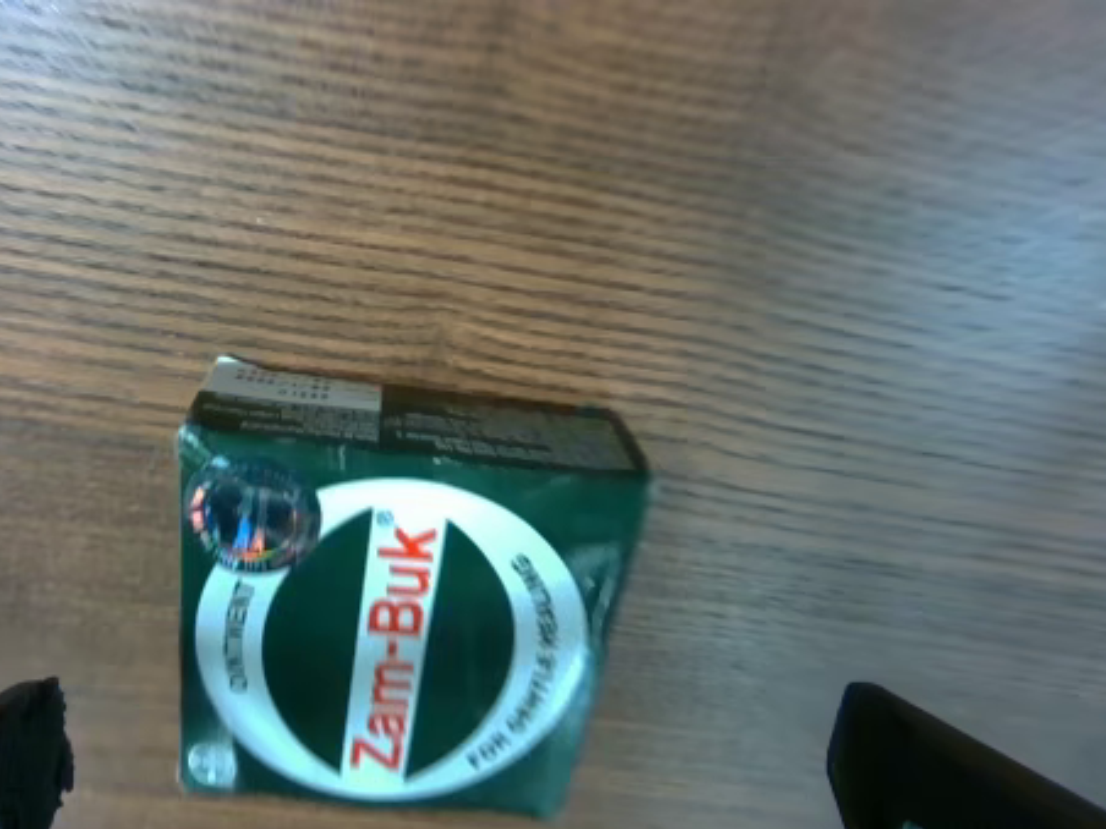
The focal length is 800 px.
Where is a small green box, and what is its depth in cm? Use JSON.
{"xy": [412, 517], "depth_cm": 10.5}
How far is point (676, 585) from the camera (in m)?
0.143
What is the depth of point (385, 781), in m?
0.122
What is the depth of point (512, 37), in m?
0.104
